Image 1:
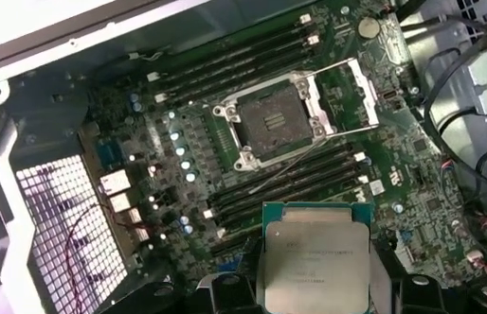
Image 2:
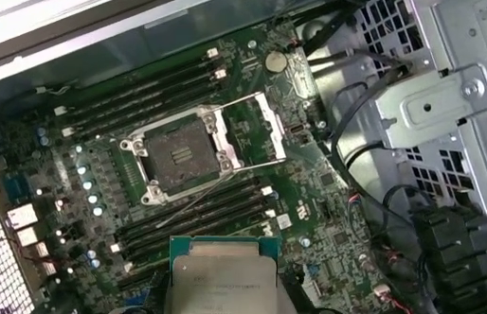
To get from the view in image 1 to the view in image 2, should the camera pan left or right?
right
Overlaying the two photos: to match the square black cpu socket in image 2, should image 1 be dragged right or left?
left
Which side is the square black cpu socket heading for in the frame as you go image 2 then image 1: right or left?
right
